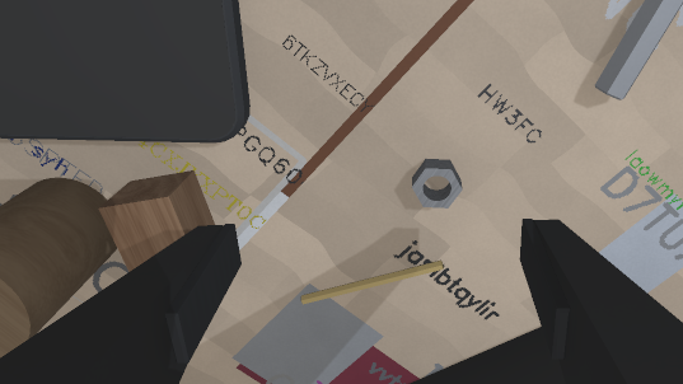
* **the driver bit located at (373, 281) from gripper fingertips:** 5.4 centimetres.
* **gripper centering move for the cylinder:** Left: 8.9 centimetres / down: 1.2 centimetres.
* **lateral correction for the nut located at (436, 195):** Right.
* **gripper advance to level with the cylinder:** 1.2 centimetres.
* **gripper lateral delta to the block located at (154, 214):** Left: 6.5 centimetres.
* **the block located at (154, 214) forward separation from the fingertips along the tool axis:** 2.3 centimetres.
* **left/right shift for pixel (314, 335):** Left: 2.7 centimetres.
